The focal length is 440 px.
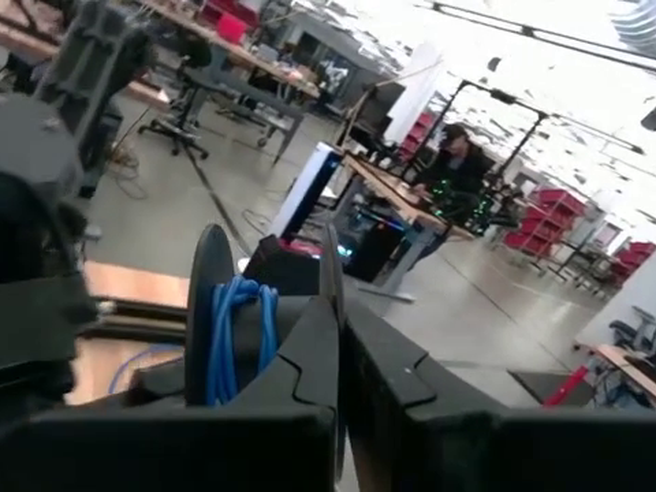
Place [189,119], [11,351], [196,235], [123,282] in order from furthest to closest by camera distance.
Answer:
[189,119]
[196,235]
[123,282]
[11,351]

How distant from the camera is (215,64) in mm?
3713

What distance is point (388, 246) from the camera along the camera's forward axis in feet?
11.635

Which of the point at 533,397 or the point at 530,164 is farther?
the point at 530,164

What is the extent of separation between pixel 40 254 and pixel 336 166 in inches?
91.59

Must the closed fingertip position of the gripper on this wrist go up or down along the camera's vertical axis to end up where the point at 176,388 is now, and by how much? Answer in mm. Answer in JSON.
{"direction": "down", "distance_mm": 50}

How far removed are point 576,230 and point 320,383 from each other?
6189 millimetres

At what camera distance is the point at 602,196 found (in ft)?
17.124

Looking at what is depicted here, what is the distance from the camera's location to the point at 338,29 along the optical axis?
5043 millimetres

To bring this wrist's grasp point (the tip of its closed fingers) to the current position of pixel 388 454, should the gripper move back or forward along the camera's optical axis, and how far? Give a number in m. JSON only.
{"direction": "back", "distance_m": 0.046}

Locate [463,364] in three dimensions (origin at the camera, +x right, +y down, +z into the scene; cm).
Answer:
(96.5, 84.7, 325.3)

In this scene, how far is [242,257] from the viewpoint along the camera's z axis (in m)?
2.834

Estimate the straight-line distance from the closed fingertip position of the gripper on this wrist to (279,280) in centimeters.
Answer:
227.4

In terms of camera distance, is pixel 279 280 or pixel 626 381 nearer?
pixel 279 280

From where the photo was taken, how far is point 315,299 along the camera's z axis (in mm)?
101

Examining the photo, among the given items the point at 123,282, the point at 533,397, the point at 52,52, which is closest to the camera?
the point at 123,282

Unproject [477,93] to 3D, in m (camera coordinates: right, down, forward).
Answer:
(1.294, -1.329, 3.939)

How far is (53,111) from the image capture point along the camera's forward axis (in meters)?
0.217

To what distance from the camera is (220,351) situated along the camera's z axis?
0.112m

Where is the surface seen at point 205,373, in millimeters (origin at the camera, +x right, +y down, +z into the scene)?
(-32, 33, 112)

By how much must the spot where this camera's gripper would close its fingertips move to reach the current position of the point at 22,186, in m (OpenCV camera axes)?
(-0.131, -0.043, 0.065)

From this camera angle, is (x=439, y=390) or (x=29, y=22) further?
(x=29, y=22)

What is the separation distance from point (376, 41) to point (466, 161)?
2428 millimetres

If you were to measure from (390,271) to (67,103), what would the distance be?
348.4cm

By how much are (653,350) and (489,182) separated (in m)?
1.471

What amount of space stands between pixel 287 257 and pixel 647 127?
4642 millimetres

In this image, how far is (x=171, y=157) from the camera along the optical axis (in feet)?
11.838
